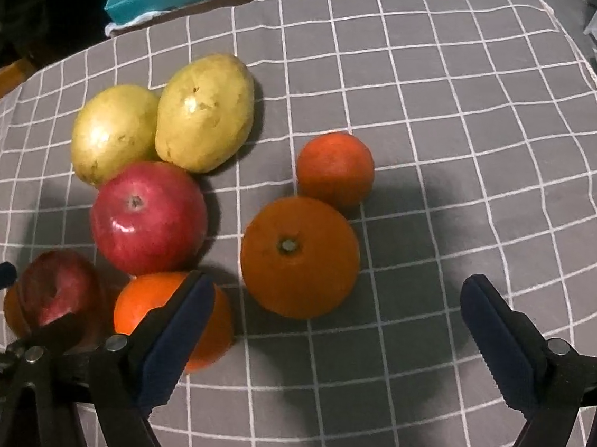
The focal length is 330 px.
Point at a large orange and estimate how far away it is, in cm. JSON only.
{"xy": [298, 246], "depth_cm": 14.4}
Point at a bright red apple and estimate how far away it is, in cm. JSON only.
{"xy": [148, 212], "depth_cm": 14.9}
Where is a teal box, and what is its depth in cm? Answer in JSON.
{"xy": [128, 3], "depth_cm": 31.1}
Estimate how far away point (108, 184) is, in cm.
15.3
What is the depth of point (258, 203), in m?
0.208
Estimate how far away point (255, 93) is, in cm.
23.0
